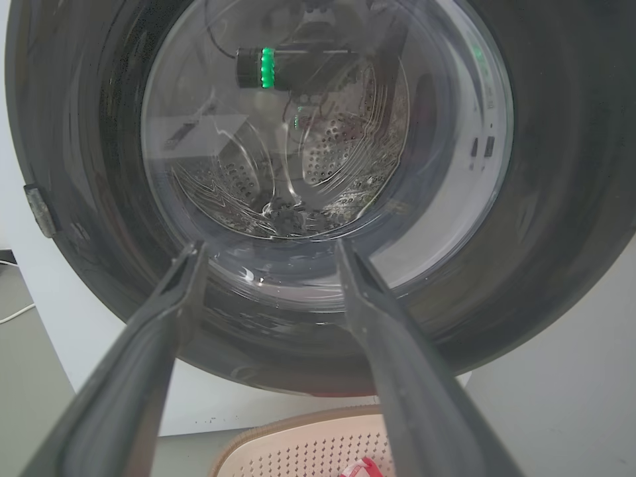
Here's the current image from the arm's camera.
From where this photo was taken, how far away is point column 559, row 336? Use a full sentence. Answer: From where the picture was taken, point column 559, row 336 is about 82.3 centimetres away.
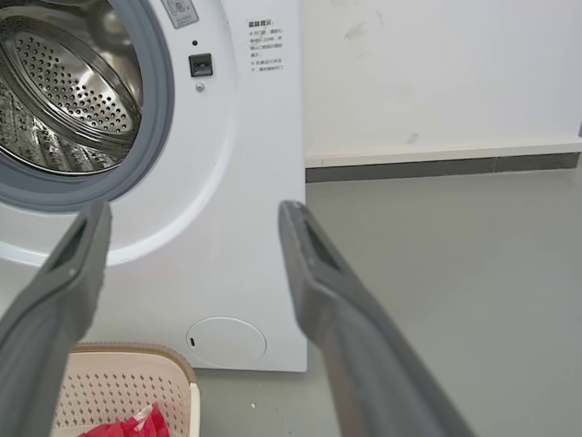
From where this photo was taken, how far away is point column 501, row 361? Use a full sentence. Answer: From where the picture was taken, point column 501, row 361 is about 73.0 centimetres away.
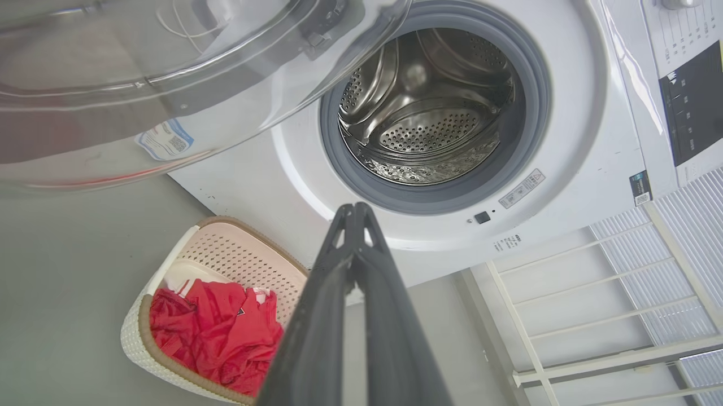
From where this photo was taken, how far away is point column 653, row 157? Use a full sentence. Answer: From where the picture was taken, point column 653, row 157 is about 39.3 centimetres away.
